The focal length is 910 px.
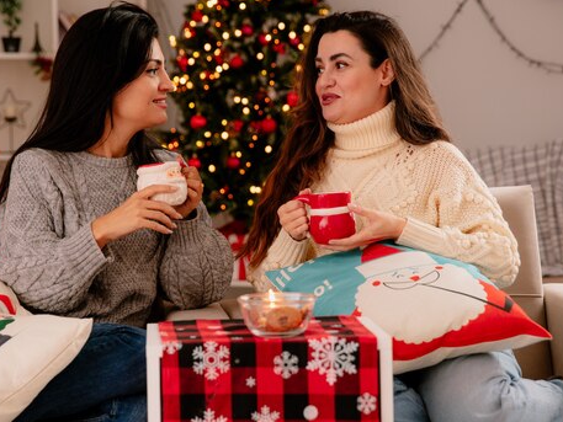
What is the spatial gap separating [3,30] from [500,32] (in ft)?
8.61

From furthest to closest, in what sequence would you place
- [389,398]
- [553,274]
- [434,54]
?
[434,54] → [553,274] → [389,398]

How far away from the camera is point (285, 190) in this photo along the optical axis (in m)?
2.33

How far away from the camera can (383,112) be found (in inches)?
88.8

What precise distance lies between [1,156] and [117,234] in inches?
114

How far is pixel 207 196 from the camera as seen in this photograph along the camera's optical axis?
168 inches

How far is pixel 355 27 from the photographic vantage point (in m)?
2.31

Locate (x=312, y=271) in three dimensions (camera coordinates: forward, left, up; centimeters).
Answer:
(194, -7, -13)

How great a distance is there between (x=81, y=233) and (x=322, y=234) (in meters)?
0.51

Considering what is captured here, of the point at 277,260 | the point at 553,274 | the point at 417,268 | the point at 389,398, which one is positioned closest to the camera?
the point at 389,398

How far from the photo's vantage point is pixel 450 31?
488cm

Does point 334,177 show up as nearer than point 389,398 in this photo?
No

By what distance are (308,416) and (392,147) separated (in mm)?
1012

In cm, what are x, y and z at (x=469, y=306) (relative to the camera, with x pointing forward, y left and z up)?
(170, -35, -18)

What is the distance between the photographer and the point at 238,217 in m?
4.39

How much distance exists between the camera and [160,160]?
2.28m

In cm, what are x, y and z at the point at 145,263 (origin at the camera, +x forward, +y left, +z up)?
(215, 32, -13)

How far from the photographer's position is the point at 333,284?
1868 millimetres

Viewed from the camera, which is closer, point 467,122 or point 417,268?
point 417,268

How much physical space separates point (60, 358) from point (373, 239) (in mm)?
707

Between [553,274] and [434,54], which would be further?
[434,54]

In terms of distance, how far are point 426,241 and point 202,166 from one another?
243 cm

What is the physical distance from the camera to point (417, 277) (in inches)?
70.2
